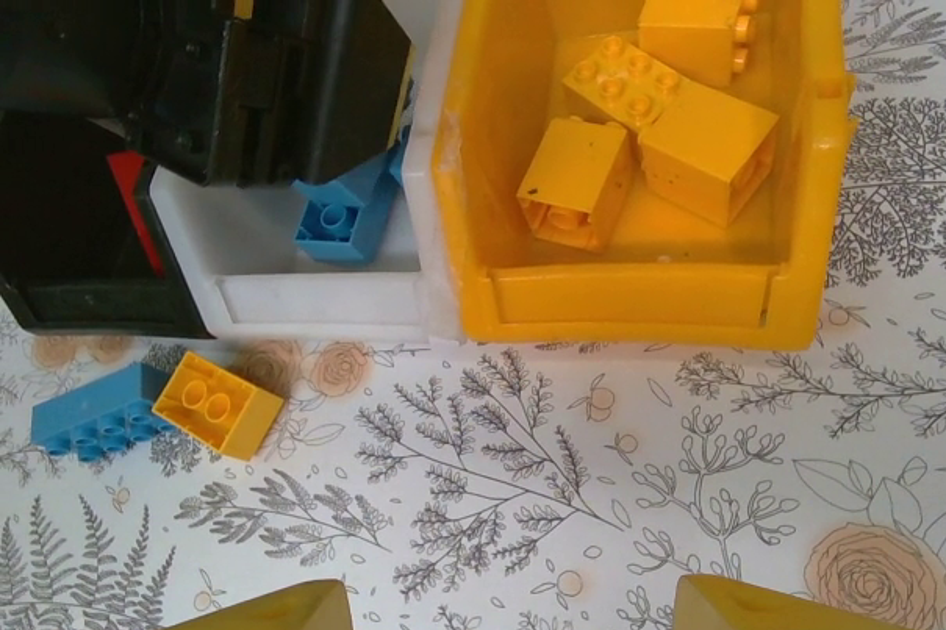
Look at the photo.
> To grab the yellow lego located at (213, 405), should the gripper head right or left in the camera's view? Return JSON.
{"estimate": "left"}
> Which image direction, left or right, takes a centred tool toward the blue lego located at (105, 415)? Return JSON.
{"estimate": "left"}
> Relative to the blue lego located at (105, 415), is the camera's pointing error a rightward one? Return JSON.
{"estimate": "yes"}
